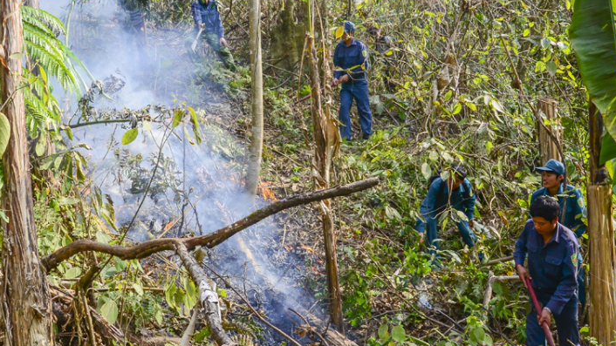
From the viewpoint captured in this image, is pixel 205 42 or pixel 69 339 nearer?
pixel 69 339

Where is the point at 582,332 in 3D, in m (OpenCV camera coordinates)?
(2.24, 1.30, 4.05)

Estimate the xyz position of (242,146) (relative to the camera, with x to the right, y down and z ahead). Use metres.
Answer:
(-0.97, -0.39, 7.48)

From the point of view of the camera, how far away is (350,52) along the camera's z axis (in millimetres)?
7529

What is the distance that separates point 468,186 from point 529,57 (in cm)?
204

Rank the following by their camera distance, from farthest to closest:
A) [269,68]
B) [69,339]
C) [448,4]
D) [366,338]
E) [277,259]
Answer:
[269,68] → [448,4] → [277,259] → [366,338] → [69,339]

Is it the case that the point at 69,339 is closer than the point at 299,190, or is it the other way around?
the point at 69,339

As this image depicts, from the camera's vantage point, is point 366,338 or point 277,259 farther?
point 277,259

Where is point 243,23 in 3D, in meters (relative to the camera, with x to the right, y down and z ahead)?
(-1.33, -3.09, 10.36)

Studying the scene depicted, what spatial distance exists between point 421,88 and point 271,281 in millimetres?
3245

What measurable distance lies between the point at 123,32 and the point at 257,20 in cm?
409

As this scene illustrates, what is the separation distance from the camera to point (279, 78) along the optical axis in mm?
9482

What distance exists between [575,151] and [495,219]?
4.40ft

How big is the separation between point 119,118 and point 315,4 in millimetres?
2235

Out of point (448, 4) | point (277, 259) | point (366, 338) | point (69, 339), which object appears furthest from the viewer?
point (448, 4)

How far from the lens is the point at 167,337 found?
3.73 meters

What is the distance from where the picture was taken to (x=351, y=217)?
665 centimetres

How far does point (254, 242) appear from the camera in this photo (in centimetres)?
604

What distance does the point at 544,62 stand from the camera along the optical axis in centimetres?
560

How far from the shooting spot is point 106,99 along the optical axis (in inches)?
270

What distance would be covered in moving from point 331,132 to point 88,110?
7.93 feet

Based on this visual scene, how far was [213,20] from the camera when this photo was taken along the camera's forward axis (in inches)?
347

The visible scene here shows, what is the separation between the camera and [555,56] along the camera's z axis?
18.3ft
